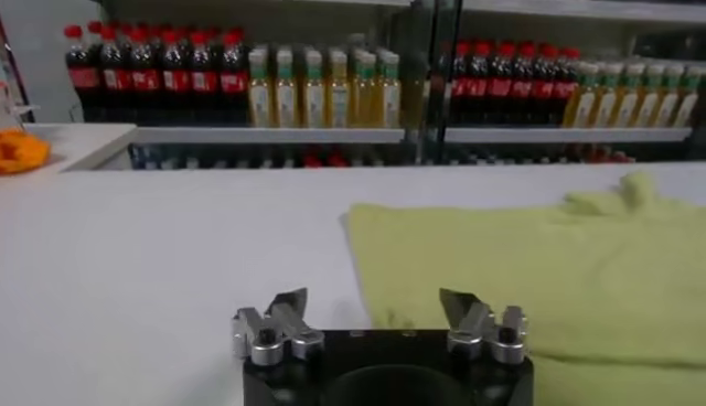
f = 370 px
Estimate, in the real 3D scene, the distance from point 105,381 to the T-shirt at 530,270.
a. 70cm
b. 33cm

b

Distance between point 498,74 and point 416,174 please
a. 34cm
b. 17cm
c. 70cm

c

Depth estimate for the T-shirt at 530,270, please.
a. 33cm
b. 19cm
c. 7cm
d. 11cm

a

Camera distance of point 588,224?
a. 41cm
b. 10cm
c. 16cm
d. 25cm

a

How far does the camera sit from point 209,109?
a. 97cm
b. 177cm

a

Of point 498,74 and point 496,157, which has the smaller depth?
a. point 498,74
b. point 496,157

a

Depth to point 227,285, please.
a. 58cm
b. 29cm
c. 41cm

b

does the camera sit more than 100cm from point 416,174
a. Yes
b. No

b

